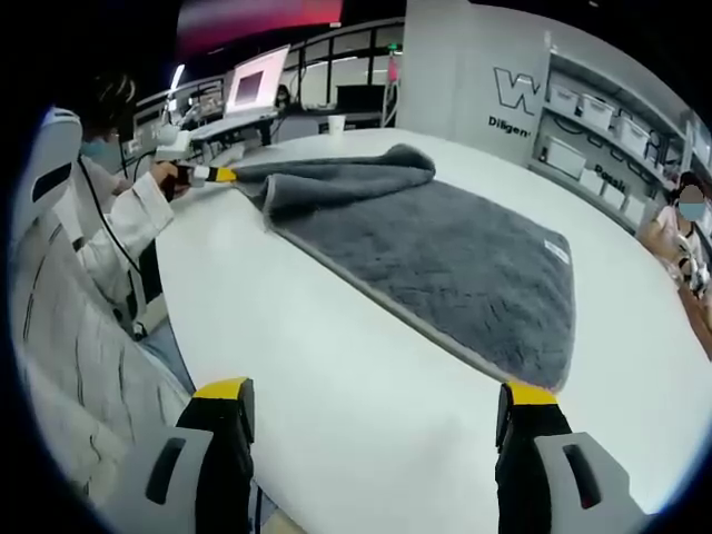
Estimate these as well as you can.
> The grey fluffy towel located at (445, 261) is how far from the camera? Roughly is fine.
About 25 cm
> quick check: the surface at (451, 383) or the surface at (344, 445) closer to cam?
The surface at (344, 445)
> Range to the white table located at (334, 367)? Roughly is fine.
About 16 cm
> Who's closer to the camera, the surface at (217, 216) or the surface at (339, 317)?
The surface at (339, 317)
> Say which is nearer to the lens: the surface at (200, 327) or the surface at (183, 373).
The surface at (183, 373)
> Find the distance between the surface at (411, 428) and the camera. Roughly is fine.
About 13 cm
